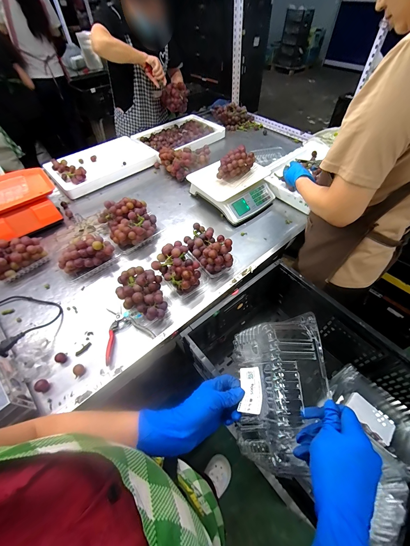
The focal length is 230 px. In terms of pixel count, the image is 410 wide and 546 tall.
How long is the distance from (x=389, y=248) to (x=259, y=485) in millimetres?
1114

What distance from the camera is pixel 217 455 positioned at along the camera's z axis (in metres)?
1.041

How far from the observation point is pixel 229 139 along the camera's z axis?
1263 millimetres

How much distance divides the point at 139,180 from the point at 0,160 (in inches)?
71.15

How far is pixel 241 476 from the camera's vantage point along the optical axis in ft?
3.425

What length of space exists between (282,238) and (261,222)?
0.408 ft

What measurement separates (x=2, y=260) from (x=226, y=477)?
3.854ft

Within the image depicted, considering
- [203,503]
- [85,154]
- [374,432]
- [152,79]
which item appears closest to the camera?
[203,503]

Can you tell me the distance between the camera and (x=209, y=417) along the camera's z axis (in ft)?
0.991

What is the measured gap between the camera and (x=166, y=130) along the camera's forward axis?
4.135 feet

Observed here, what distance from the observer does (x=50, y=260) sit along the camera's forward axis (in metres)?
0.759

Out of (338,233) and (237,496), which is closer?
(338,233)

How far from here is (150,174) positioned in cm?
109.9

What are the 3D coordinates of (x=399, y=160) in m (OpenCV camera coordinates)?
(0.385, -0.222, 0.454)

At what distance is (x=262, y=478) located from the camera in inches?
40.69

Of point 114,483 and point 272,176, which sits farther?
point 272,176

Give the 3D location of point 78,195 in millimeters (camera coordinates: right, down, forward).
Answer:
(-541, -332, 981)

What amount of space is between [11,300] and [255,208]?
857mm

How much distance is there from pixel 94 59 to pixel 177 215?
2.023 meters

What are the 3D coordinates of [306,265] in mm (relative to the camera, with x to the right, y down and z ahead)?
(335, -24, 759)

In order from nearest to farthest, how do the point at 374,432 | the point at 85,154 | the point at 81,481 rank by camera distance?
the point at 81,481, the point at 374,432, the point at 85,154

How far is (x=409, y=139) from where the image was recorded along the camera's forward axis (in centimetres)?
41.6
